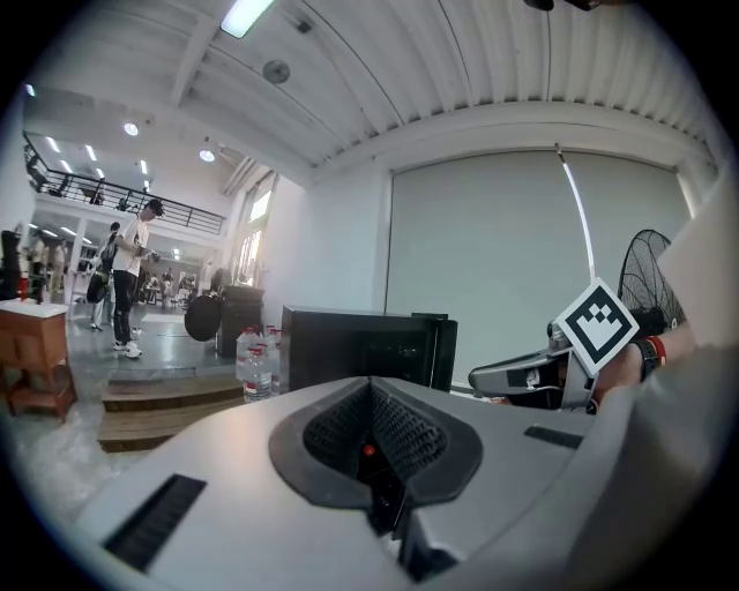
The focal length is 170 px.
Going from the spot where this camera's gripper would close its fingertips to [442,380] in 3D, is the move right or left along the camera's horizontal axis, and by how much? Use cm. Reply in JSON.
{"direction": "right", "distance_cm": 19.7}

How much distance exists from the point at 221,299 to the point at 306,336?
7.504ft

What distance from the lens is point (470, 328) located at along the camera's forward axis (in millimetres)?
1346

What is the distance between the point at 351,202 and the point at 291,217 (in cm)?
122.2

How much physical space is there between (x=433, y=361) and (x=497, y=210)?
155.0cm

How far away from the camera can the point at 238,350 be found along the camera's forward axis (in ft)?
4.780

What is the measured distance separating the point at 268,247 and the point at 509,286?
3422mm

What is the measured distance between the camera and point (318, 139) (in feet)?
5.549

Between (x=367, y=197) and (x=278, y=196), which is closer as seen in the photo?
(x=367, y=197)

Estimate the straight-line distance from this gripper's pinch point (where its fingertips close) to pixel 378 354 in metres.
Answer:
0.311

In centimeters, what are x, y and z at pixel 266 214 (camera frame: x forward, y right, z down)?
(368.6, -250.9, -193.9)

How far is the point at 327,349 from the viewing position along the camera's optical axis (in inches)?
13.30

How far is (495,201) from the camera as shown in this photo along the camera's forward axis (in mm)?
1266

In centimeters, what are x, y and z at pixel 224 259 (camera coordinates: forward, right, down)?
(483.2, -485.0, -115.8)

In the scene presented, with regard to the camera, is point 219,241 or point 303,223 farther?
point 219,241

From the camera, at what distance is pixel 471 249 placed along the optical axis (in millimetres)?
1378

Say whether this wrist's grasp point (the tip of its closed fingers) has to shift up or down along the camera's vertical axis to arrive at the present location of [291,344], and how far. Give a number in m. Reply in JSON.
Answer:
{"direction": "down", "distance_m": 0.040}

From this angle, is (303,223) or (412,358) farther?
(303,223)

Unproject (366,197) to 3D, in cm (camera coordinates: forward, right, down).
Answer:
(174.9, -3.0, -103.4)

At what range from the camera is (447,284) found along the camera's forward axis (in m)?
1.476

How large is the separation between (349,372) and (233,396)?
5.692 feet

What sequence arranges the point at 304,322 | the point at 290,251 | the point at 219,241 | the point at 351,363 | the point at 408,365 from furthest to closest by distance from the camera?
1. the point at 219,241
2. the point at 290,251
3. the point at 408,365
4. the point at 351,363
5. the point at 304,322

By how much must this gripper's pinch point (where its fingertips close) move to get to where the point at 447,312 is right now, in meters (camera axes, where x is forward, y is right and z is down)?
(1.350, 0.679, 0.111)

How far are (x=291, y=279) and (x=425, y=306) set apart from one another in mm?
1786

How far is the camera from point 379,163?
5.622 feet

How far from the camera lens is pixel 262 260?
2881 mm

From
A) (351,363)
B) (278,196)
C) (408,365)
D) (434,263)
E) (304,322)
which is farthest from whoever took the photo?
(278,196)
